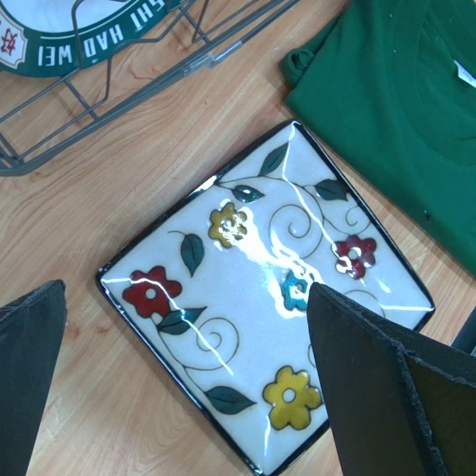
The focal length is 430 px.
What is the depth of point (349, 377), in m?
0.110
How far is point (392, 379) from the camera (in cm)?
8.7
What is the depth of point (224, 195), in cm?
34.0
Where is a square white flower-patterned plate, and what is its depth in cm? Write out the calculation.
Pixel: (275, 229)
Endpoints: (176, 381), (375, 217)
Size in pixels = sqrt((375 - 176)^2 + (381 - 217)^2) = 258 px
Real size ≈ 21.2 cm
Depth = focal length * real size / size in pixels = 430 * 21.2 / 258 = 35.3 cm
